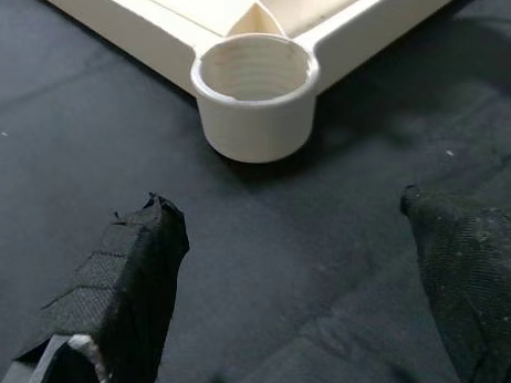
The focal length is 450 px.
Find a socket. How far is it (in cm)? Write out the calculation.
Location: (256, 83)
Edges: (255, 33), (255, 162)
Span in the image = 162 − 33 = 129 px
Real span ≈ 6.1 cm
Depth = focal length × real span ÷ span in the image = 450 × 6.1 ÷ 129 = 21.3 cm
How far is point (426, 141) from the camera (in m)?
0.212
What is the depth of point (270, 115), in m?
0.186
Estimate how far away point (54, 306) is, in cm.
6.6
